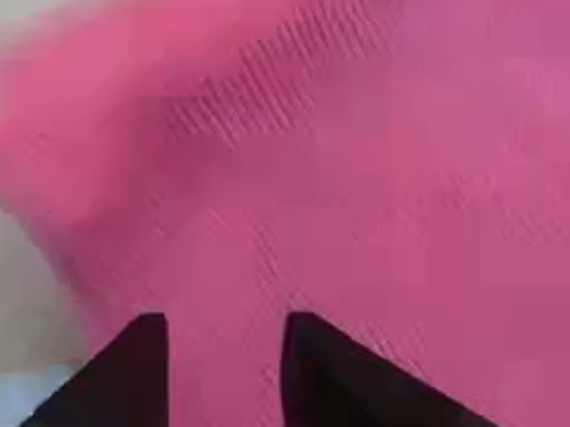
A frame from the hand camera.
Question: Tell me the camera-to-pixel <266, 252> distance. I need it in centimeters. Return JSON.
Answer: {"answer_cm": 12.9}

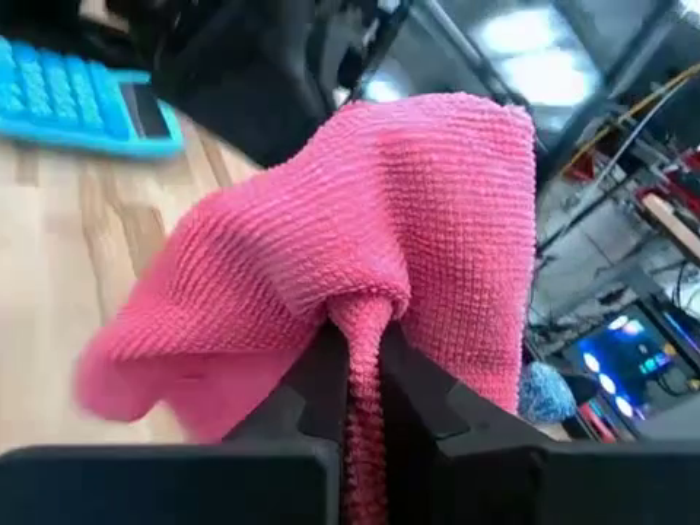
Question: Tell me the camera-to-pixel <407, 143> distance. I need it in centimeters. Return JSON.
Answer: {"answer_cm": 9.2}

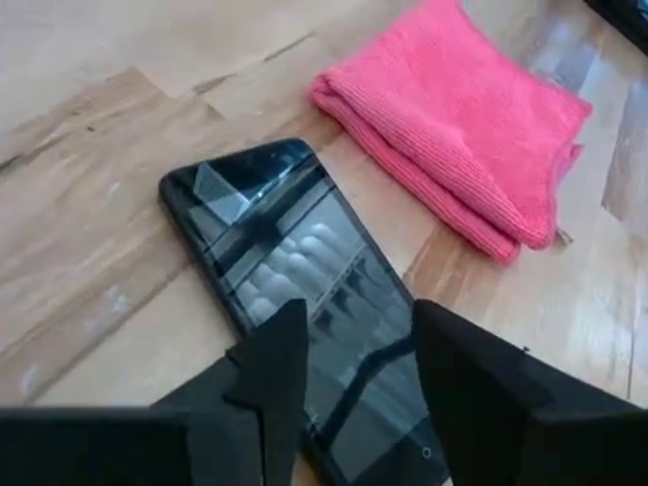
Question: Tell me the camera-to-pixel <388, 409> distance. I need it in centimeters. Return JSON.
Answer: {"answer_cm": 17.2}

